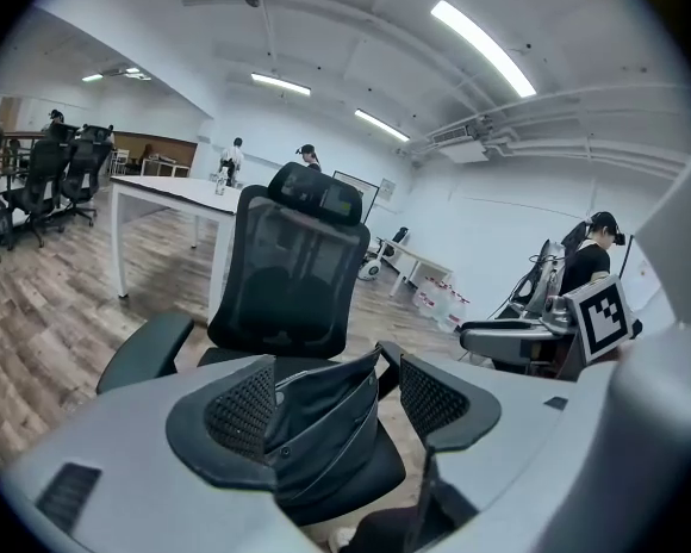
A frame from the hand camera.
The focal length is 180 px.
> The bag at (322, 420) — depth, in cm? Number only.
25.8
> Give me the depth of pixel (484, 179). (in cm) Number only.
258.7
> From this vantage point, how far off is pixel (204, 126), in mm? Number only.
3015
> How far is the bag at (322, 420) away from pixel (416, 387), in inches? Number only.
10.6
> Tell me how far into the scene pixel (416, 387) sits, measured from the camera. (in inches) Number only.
3.0
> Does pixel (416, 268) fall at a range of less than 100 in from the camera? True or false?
False.
